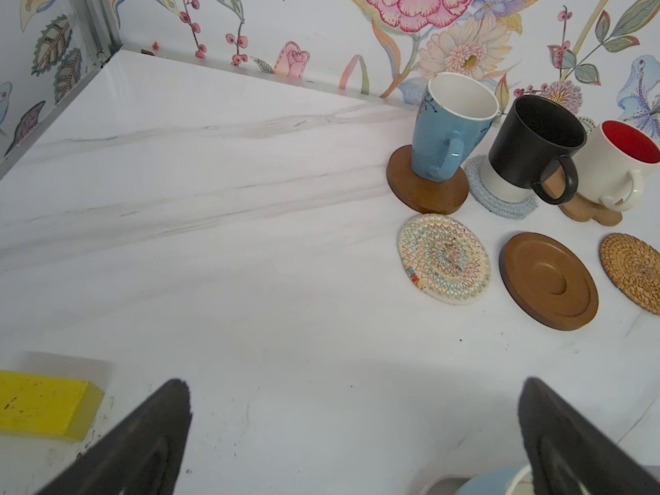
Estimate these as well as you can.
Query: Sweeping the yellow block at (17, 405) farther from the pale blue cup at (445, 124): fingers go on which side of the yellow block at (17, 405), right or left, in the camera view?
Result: right
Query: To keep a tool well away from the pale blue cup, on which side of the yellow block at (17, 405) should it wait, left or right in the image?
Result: left
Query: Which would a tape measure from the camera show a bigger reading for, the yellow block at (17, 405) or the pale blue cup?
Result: the pale blue cup
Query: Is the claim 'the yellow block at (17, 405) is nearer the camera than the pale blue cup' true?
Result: yes
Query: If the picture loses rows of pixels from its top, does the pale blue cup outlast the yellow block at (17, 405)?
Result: no
